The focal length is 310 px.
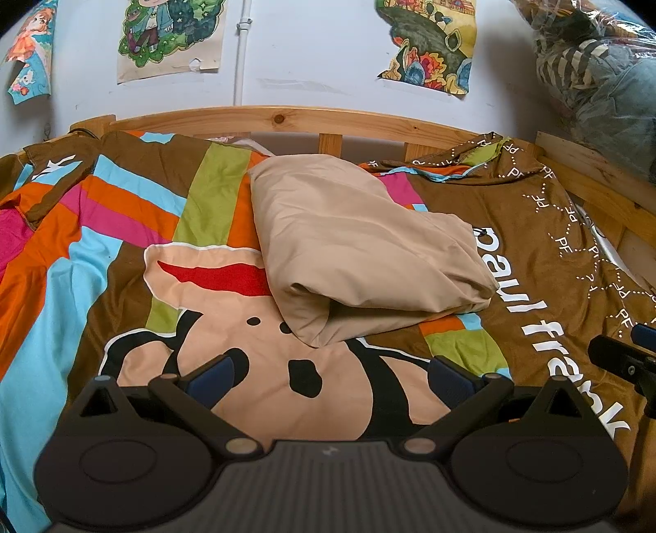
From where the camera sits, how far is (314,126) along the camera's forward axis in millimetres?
549

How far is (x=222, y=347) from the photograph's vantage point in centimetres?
27.1

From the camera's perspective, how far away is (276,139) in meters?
0.56

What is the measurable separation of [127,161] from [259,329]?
324mm

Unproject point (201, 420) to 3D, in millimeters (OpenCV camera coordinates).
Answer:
(-34, 35, 68)

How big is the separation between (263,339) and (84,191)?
0.31 m

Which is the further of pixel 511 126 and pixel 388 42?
pixel 511 126

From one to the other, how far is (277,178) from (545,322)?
407 mm

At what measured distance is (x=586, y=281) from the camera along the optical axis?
13.95 inches

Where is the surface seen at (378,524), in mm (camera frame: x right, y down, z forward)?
(8, 39, 38)

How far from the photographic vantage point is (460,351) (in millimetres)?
306

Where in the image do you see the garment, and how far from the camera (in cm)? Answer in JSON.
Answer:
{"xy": [352, 246], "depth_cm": 28.8}

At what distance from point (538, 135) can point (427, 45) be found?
382mm

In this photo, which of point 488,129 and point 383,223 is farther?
point 488,129

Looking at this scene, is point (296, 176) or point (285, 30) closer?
point (296, 176)

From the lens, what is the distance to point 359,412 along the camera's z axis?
232mm

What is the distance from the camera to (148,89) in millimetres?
481

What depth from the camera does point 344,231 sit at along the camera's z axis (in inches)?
12.05
